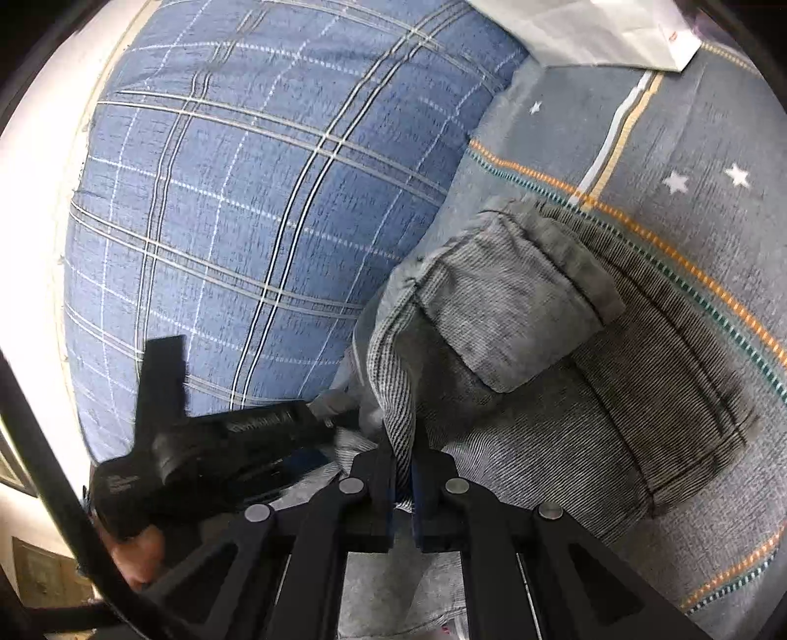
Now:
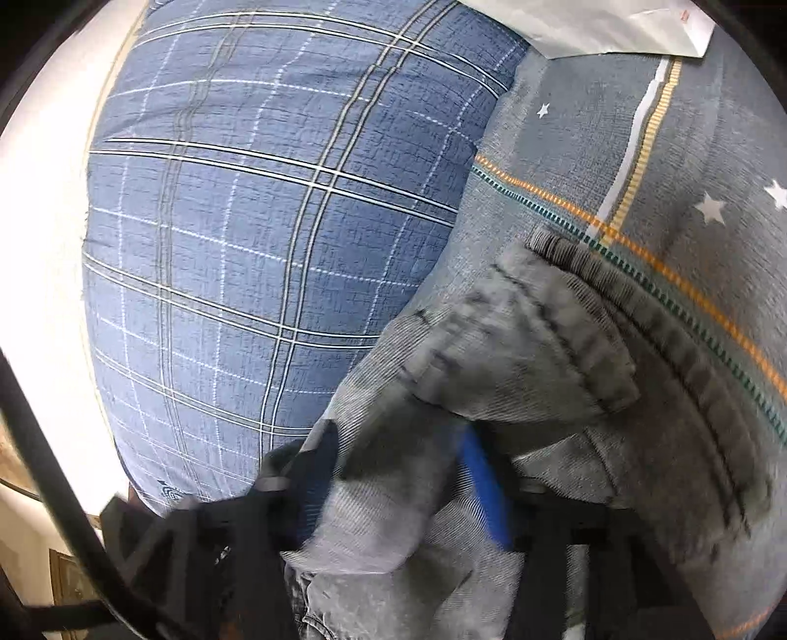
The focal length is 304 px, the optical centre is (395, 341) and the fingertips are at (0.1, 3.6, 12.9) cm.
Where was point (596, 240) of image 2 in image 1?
[577, 207]
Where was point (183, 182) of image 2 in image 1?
[190, 137]
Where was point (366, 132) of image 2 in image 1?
[374, 109]
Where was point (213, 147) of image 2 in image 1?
[226, 107]
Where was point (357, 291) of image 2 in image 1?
[345, 257]
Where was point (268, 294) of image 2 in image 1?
[258, 253]
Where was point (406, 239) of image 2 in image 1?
[396, 211]
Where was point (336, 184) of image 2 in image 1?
[339, 152]
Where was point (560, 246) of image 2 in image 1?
[547, 207]
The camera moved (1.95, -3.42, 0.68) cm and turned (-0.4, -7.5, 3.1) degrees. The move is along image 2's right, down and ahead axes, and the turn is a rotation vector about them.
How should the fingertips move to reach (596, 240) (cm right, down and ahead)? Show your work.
In image 1: (577, 207)
Lens distortion: too large to triangulate
Depth by eye ≈ 11.3 cm
Right of the camera ≈ 9.3 cm
Down from the camera ≈ -4.7 cm
Offset = (right, down, depth) - fingertips = (9.3, -4.7, 11.3) - (0.1, 3.6, 12.9) = (9.2, -8.3, -1.6) cm
Between the fingers? no
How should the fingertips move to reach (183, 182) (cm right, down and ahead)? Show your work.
In image 1: (190, 137)
Lens distortion: too large to triangulate
Depth by eye ≈ 19.1 cm
Right of the camera ≈ -18.7 cm
Down from the camera ≈ -14.1 cm
Offset = (right, down, depth) - fingertips = (-18.7, -14.1, 19.1) - (0.1, 3.6, 12.9) = (-18.8, -17.7, 6.2) cm
Between the fingers? no
